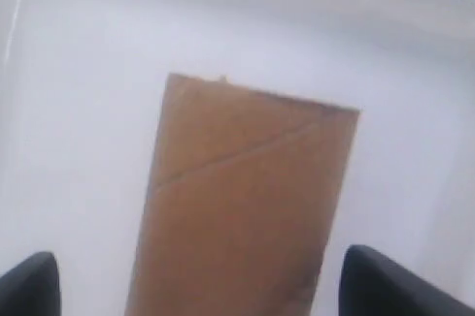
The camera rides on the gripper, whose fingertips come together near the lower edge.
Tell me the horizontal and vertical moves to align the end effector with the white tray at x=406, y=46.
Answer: right 6.7 cm / up 5.7 cm
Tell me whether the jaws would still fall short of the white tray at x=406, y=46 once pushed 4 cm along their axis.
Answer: yes
